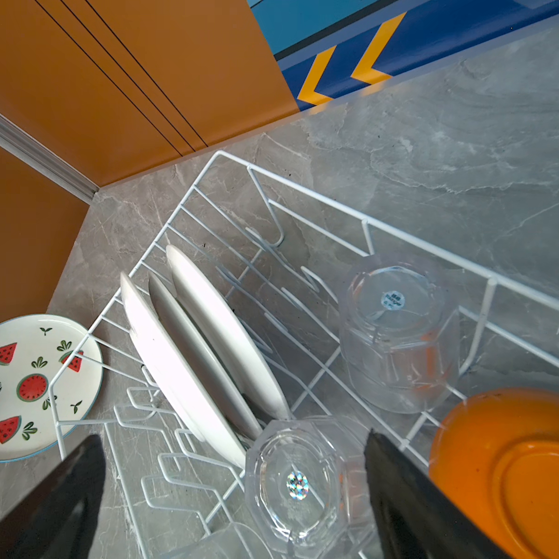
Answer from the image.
Of the two sideways gaps around the dish rack at pixel x=184, y=490, is the gap to the left border the smaller one? Return JSON.
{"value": "yes"}
Suppose the orange bowl at pixel x=556, y=480 gets flicked horizontally so it leaves the picture as soon as possible. Does it go right or left? Return JSON.
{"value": "right"}
Pushed sideways the long way to the frame's border, which border does the dish rack at pixel x=184, y=490 hit, right or left? Return JSON.
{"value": "right"}
